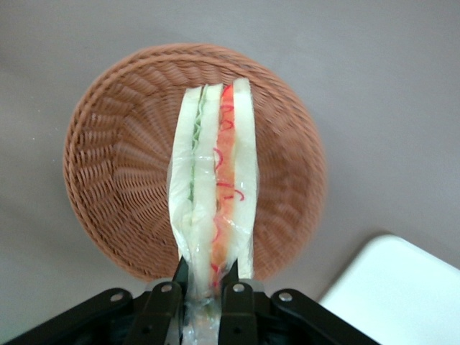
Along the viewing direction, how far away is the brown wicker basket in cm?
About 34.4 cm.
